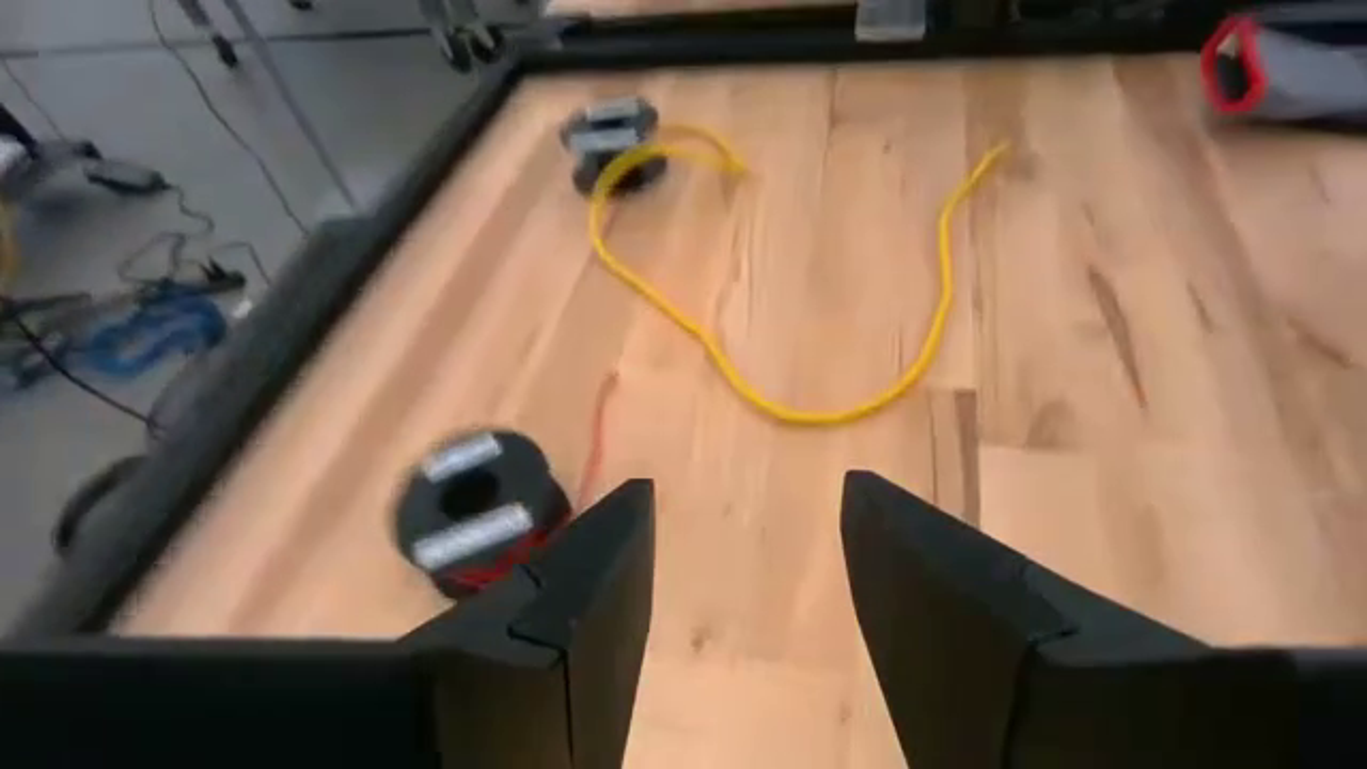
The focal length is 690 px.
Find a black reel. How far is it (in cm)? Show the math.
Position in the image: (485, 503)
Endpoints: (418, 566), (537, 447)
Size in pixels = √((537 - 418)² + (566 - 447)²) = 168 px
True size ≈ 6.5 cm
Depth = focal length · true size / size in pixels = 690 · 6.5 / 168 = 26.7 cm
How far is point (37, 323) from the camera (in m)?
1.748
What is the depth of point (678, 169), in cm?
47.0
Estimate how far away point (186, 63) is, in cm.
281.2
